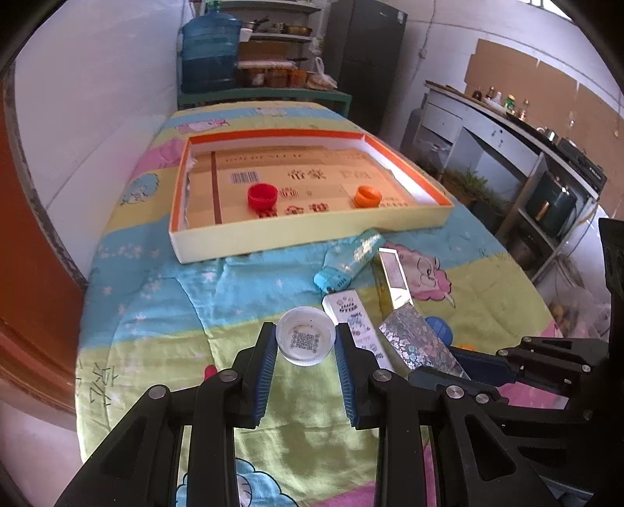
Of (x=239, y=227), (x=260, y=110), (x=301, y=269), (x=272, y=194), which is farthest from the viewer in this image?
(x=260, y=110)

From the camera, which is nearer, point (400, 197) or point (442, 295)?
point (442, 295)

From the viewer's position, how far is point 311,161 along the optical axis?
0.320m

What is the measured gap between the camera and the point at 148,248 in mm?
183

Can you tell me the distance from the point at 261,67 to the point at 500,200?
4.778 ft

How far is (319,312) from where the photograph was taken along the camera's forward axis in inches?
5.03

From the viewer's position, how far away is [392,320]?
13.6 centimetres

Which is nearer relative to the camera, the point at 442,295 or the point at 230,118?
the point at 442,295

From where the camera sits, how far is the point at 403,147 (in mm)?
1722

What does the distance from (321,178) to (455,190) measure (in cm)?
129.2

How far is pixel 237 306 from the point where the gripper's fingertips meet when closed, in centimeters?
5.9

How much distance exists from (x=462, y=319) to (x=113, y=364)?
0.911 ft

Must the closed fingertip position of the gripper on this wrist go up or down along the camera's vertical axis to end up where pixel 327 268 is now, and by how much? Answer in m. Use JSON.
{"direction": "up", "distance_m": 0.034}

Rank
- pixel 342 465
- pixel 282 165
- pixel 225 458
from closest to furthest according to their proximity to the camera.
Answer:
pixel 225 458, pixel 342 465, pixel 282 165

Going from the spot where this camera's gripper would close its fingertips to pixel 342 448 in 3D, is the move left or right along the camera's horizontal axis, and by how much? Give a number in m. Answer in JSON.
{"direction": "right", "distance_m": 0.020}

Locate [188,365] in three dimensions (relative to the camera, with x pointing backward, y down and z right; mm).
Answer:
(-128, 61, -74)

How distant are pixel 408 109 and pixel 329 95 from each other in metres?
1.409

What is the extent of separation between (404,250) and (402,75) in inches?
99.31

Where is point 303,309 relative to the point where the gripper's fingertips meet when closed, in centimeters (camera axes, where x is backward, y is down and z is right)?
(0.4, -1.2, -0.2)

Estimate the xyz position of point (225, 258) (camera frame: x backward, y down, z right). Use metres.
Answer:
(-0.189, -0.007, -0.067)

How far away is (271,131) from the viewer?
330mm

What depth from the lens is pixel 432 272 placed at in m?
0.212

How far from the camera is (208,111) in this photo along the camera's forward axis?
21.10 inches

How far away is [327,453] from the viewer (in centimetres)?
10.6

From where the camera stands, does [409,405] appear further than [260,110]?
No

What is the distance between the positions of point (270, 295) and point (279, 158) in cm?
22.9

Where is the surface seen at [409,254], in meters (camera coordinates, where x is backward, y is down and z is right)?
(-0.221, -0.012, 0.100)
